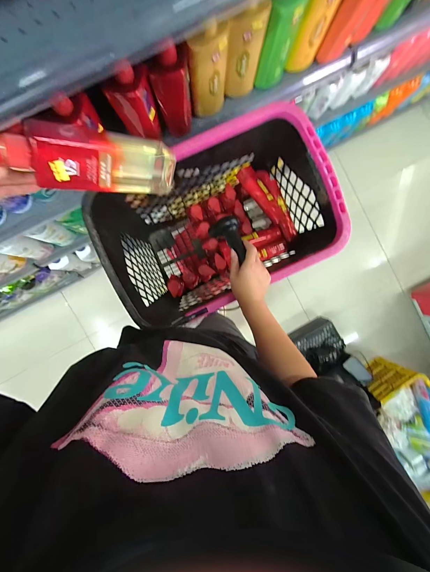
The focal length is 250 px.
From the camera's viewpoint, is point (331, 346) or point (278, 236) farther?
point (331, 346)

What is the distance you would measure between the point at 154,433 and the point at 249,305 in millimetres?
327

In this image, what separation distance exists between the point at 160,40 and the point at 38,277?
108.1 cm

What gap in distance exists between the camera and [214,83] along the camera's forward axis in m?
0.560

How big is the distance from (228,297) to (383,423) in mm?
1228

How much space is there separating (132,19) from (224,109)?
14.48 inches

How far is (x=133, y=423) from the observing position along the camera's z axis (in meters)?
0.259

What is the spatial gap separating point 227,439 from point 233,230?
1.474ft

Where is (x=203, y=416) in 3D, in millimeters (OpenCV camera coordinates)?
(-12, 142, 272)

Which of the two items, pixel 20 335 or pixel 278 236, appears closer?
pixel 278 236

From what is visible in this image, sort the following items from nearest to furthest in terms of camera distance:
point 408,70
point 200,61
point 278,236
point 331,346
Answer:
point 200,61
point 278,236
point 408,70
point 331,346

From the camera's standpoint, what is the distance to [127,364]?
1.157ft

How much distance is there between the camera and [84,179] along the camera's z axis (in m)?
0.320

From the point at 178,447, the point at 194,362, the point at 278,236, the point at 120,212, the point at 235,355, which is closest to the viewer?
the point at 178,447

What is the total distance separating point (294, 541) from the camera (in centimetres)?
19.5

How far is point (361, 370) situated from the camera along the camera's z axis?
4.214ft

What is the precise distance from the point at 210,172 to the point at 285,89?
12.04 inches

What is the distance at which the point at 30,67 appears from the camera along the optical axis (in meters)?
0.341

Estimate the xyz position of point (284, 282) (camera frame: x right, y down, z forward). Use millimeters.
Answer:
(430, -23, 1555)

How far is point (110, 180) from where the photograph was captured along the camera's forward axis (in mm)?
335

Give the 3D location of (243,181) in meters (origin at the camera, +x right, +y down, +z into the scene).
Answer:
(0.090, -0.334, 0.801)

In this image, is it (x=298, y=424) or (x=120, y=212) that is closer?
(x=298, y=424)

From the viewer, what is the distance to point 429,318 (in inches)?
57.12
